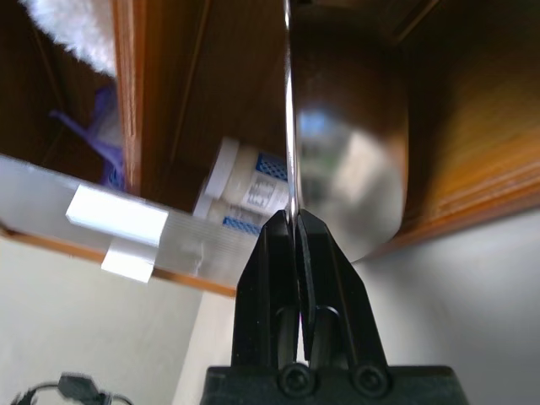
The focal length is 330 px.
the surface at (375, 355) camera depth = 0.065 meters
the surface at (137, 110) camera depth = 0.158 meters
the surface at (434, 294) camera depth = 0.159 meters
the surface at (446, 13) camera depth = 0.176 meters
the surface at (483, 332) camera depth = 0.134 meters
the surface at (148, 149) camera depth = 0.215 meters
